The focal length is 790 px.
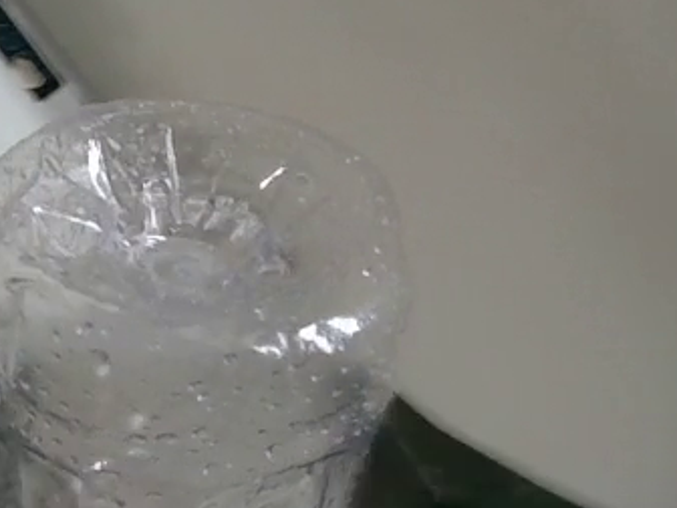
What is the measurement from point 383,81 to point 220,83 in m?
0.134

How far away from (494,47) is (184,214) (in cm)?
42.8

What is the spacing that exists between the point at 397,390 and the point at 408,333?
7.7 centimetres

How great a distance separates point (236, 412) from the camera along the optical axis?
0.342 feet

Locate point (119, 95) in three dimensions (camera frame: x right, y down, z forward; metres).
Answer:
(-0.188, -0.136, 0.667)

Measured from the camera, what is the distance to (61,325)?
105mm

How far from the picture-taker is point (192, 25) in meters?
0.595

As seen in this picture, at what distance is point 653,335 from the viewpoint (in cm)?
60.2

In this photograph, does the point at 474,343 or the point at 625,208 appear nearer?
the point at 625,208

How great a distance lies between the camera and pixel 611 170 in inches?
21.20

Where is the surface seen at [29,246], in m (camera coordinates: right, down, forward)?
(-0.046, -0.001, 0.113)

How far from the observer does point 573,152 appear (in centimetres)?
54.1

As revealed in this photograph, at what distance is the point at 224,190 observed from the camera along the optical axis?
0.429 ft

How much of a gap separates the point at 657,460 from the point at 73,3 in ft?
1.965

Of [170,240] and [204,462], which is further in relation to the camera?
[170,240]

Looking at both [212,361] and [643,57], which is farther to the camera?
[643,57]

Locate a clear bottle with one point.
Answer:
(174, 406)

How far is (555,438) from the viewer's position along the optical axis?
27.74 inches
